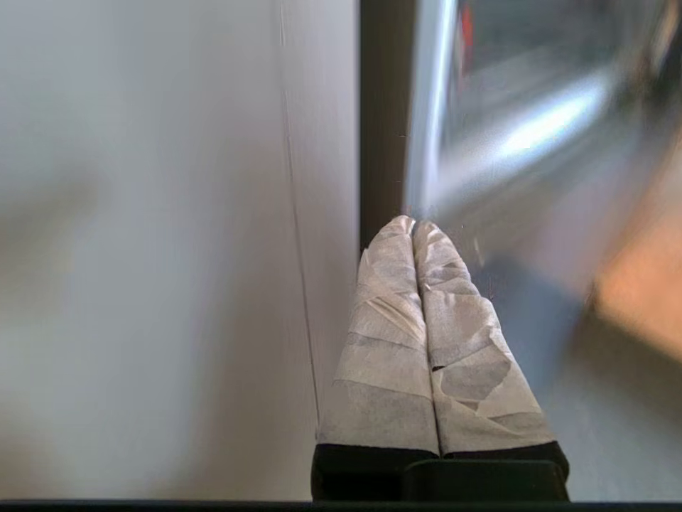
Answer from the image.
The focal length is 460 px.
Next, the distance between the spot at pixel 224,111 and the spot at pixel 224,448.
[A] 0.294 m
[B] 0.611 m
A
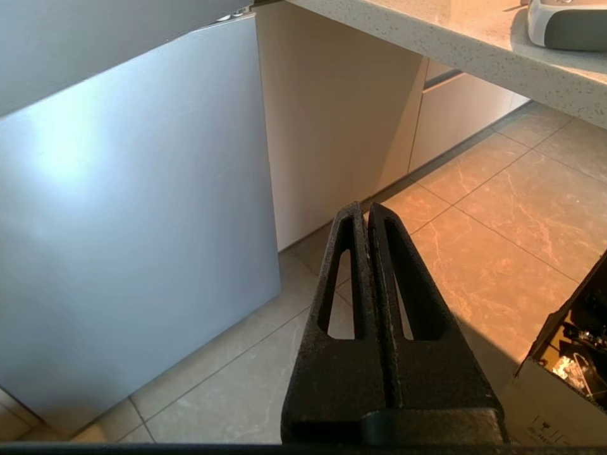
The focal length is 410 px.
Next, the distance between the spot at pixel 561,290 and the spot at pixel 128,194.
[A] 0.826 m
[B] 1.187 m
B
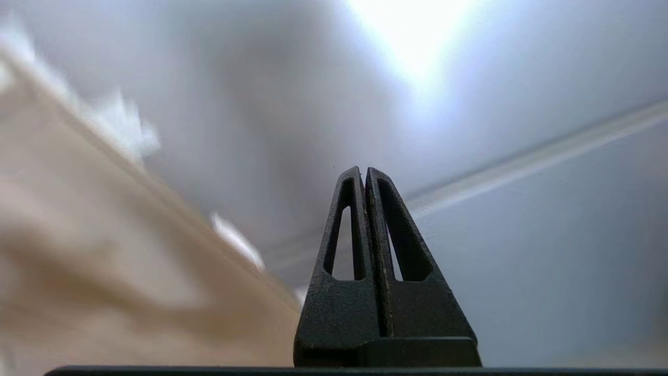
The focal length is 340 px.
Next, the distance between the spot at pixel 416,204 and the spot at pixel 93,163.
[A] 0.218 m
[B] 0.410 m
B
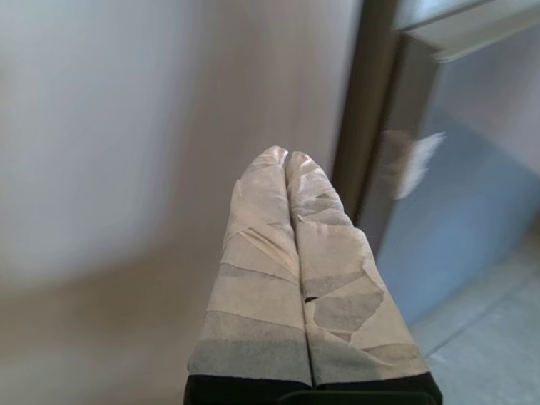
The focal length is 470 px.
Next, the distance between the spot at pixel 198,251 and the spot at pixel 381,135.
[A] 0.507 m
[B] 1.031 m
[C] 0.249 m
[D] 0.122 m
C
